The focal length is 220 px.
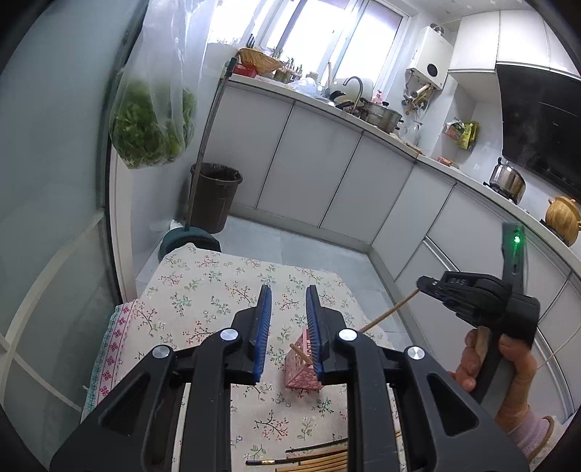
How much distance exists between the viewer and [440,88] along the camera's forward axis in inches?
48.10

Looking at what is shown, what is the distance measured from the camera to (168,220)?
3.071 feet

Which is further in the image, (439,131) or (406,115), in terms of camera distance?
(406,115)

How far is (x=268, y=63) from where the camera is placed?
938 millimetres

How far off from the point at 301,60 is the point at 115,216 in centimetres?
179.9

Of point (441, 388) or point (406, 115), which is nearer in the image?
point (441, 388)

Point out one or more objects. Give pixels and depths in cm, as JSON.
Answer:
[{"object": "floral tablecloth", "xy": [203, 291], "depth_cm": 44.4}, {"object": "dark bin", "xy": [215, 196], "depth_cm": 96.1}, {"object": "pink perforated utensil holder", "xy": [298, 376], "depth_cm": 30.6}]

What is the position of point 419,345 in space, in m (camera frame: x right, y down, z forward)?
(0.607, 0.506, 0.838)

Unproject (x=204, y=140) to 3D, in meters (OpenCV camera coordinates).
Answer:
(-0.296, -0.332, 0.677)

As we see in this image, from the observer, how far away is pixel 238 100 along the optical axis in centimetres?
96.1

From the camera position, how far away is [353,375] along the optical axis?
2.38 inches

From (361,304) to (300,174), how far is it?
0.759m

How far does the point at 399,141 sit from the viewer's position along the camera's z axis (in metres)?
1.111

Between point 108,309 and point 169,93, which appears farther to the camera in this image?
point 108,309

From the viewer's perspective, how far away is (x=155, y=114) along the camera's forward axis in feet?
0.475

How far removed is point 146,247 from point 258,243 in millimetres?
591

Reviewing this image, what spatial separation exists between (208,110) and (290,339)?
43.31 inches

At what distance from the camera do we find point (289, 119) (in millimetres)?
1040
